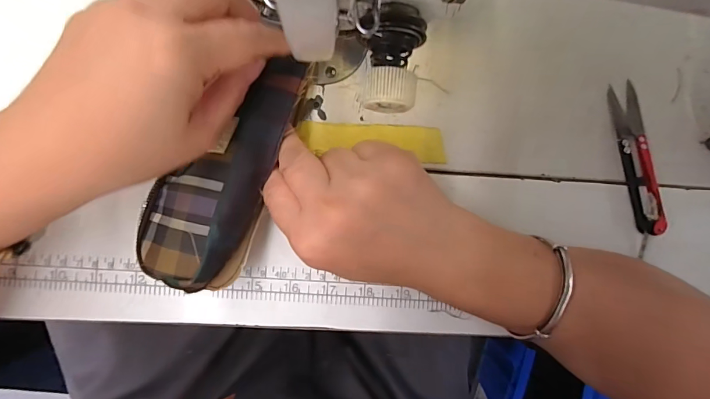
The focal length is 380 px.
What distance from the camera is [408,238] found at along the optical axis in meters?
0.202

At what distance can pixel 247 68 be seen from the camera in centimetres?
21.9

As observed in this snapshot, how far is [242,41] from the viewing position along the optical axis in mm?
191

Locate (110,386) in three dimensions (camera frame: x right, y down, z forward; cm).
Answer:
(-24.8, 19.0, 38.6)

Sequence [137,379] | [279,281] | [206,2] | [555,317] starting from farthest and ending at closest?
[137,379] > [279,281] > [555,317] > [206,2]

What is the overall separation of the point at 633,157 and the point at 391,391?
321mm

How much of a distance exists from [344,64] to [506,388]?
28.21 inches

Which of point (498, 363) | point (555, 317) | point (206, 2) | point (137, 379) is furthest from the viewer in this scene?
point (498, 363)

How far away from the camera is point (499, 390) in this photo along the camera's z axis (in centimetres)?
75.6

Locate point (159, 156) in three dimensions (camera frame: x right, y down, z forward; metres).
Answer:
(-0.096, -0.021, 0.188)

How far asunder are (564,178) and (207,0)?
0.248 metres

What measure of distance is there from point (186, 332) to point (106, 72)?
1.061 ft

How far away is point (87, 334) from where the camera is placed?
384 mm

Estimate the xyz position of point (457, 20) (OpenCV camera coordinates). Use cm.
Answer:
(7.1, -12.4, 26.4)

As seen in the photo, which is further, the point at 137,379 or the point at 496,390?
the point at 496,390

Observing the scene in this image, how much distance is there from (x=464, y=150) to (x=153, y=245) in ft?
0.688

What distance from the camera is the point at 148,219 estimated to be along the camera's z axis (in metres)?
0.238

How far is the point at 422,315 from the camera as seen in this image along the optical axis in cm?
26.7

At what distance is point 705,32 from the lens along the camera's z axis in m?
0.254

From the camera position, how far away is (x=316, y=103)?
25.8 cm

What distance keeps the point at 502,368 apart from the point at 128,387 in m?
0.644

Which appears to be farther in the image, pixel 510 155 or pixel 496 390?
pixel 496 390
